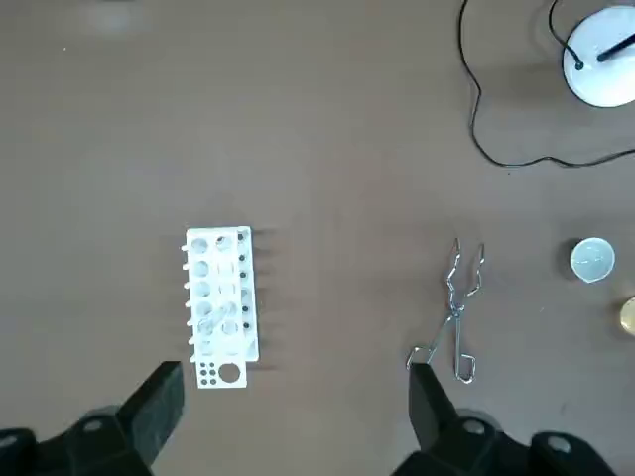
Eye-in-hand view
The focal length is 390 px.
**Question:** Tell me if the point at (571, 396) is beyond 400 mm from the camera.
[A] Yes
[B] No
**Answer:** [A] Yes

**Question:** What's the depth of the point at (57, 321) in this frame?
[A] 1232 mm
[B] 169 mm
[C] 636 mm
[D] 328 mm
**Answer:** [C] 636 mm

**Question:** What depth does the camera see the point at (240, 321) at?
[A] 540 mm
[B] 301 mm
**Answer:** [A] 540 mm

**Question:** 310 mm: is the point at (494, 293) farther than that from the camera?
[A] Yes
[B] No
**Answer:** [A] Yes

**Question:** How far into the scene is the point at (260, 455), counting from the camera?
[A] 653 mm
[B] 1112 mm
**Answer:** [A] 653 mm

**Question:** For this image, determine the depth of the point at (605, 332).
[A] 904 mm
[B] 416 mm
[C] 613 mm
**Answer:** [C] 613 mm

**Question:** How distant is the point at (511, 266) from the point at (57, 321)?
[A] 1356 mm
[B] 747 mm
**Answer:** [B] 747 mm

